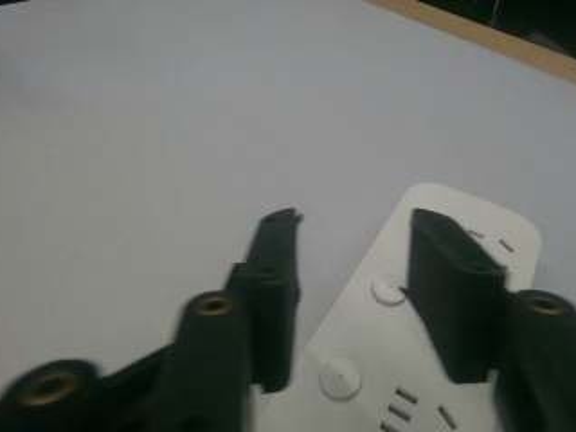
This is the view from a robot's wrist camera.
**Question:** Determine whether pixel [40, 281] is positioned farther from the camera than pixel [272, 233].
**Answer:** yes

**Question:** Camera-wise, pixel [85, 51] or pixel [117, 404], which is closer?
**Answer:** pixel [117, 404]

**Question:** How much deeper does pixel [180, 110] sit in the image than pixel [166, 236], in inches?
**Answer:** 3.4 inches

